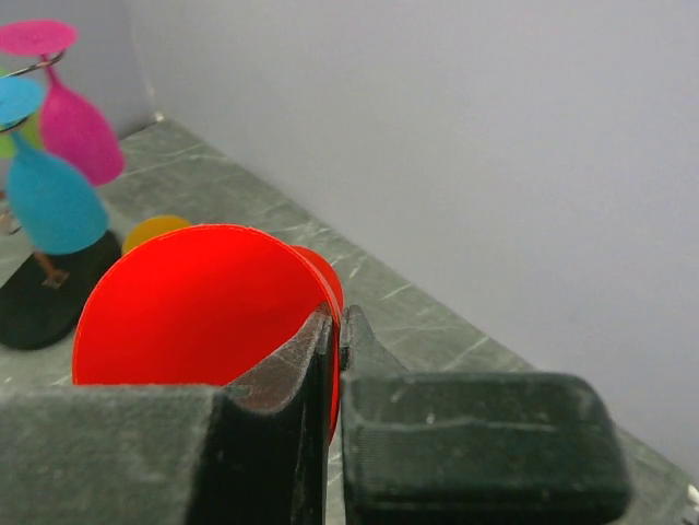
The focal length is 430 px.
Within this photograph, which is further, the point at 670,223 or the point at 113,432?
the point at 670,223

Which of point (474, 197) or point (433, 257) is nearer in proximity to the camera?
point (474, 197)

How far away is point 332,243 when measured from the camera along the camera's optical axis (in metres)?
0.757

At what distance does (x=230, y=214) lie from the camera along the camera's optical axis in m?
0.766

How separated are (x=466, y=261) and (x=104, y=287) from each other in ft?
1.738

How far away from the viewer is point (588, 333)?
21.85 inches

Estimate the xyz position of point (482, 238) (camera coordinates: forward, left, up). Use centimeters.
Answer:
(57.4, -16.6, 2.7)

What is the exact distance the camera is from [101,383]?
33 millimetres

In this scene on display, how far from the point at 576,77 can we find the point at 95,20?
768 millimetres

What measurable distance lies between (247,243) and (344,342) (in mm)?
71

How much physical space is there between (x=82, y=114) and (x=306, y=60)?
0.282 m

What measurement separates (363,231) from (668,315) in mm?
437

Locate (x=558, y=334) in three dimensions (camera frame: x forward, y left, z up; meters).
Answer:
(0.591, -0.278, -0.103)

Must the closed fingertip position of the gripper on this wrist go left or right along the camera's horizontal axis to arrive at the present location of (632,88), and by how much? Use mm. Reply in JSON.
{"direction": "right", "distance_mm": 236}

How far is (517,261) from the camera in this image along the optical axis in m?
0.559

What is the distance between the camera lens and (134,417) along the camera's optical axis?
0.032m

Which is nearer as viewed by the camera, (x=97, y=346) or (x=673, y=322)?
(x=97, y=346)

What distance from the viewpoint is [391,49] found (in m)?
0.487

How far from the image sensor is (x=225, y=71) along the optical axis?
69.8 centimetres

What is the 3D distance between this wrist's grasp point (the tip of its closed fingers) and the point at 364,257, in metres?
0.598

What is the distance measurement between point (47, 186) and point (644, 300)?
25.36 inches

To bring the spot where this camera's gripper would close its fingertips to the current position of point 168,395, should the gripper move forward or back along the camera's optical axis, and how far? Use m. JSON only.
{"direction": "back", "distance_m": 0.116}

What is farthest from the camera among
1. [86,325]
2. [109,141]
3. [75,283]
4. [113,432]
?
[75,283]

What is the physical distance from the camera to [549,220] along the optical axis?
0.489m

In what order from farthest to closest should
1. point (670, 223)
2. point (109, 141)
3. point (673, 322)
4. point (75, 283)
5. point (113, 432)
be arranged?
1. point (75, 283)
2. point (109, 141)
3. point (673, 322)
4. point (670, 223)
5. point (113, 432)

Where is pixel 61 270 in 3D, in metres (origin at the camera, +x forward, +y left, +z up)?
(0.634, 0.442, -0.017)

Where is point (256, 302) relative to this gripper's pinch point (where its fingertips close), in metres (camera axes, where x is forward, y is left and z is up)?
(0.030, 0.039, -0.001)
